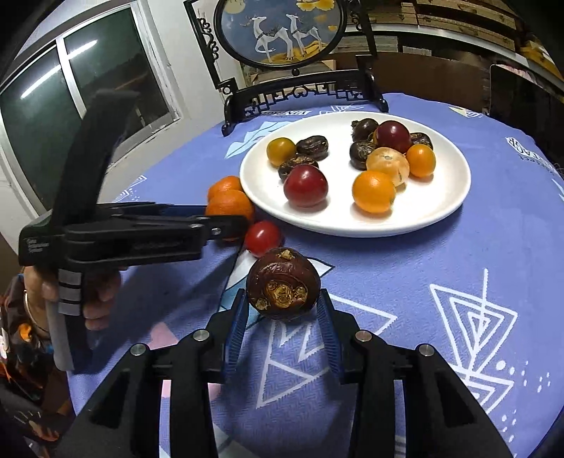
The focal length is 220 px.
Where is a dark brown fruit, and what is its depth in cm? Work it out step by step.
Location: (282, 282)
Edge pixels: (257, 260), (308, 311)
Span in the image = sqrt((308 - 257)**2 + (311 - 260)**2) = 72 px
True span ~ 4.0 cm
Depth = focal length * true span / span in the image = 220 * 4.0 / 72 = 12.2 cm
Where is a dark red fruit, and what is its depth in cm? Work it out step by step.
Location: (306, 188)
Edge pixels: (283, 185), (328, 185)
Span in the image = 328 - 283 = 45 px
True span ~ 3.8 cm
Depth = focal length * true span / span in the image = 220 * 3.8 / 45 = 18.6 cm
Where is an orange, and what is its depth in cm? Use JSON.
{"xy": [373, 186], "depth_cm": 15.5}
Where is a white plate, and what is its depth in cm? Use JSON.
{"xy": [423, 204], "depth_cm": 16.8}
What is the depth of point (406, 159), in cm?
17.0
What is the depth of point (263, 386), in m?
0.111
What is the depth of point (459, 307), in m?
0.107
